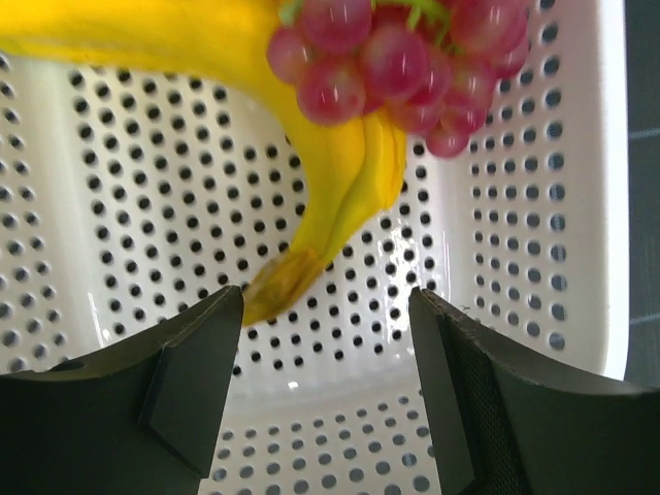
depth reading for pixel (631, 347) = 240mm
nearest to cam (pixel (490, 356)|pixel (150, 272)) = pixel (490, 356)
depth to pixel (93, 24) = 133mm
pixel (186, 218) depth (from camera) = 195mm
Distance (pixel (631, 347), pixel (186, 218)) = 265mm
measured depth of pixel (536, 109) = 156mm
camera-to-pixel (547, 29) distance = 143mm
